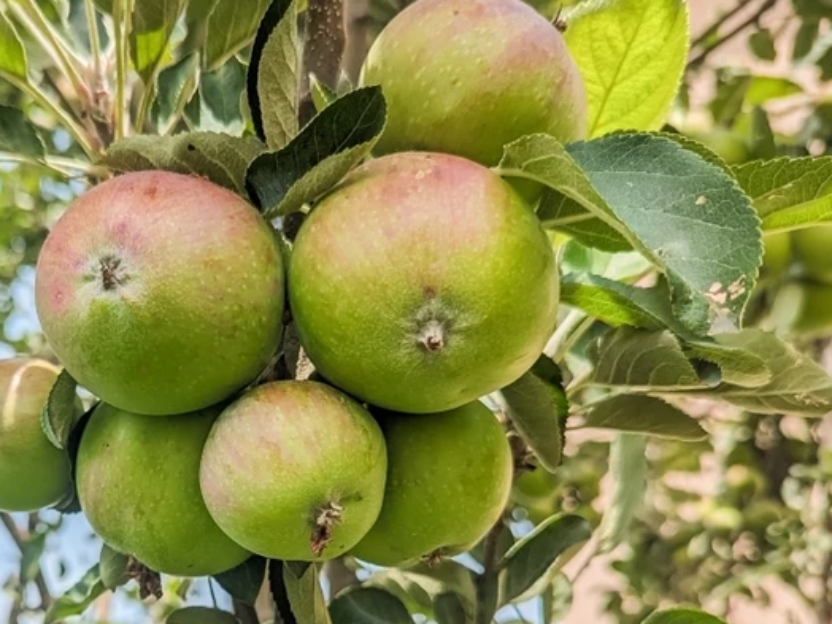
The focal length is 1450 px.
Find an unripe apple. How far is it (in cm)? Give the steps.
Position in the image: (423, 285)
Endpoints: (289, 278), (556, 288)
Size in the image = √((556 − 289)² + (288 − 278)²) = 267 px
Physical size ≈ 6.5 cm
Distance from the camera = focal length × physical size / size in the image = 1450 × 6.5 / 267 = 35.3 cm
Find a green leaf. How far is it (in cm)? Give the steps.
Position in the image: (654, 215)
Endpoints: (534, 135), (753, 281)
Size in the image = √((753 − 534)² + (281 − 135)²) = 263 px
Physical size ≈ 6.2 cm
Distance from the camera = focal length × physical size / size in the image = 1450 × 6.2 / 263 = 34.2 cm
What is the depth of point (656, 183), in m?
0.34
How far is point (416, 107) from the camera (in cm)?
39.1
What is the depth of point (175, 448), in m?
0.39
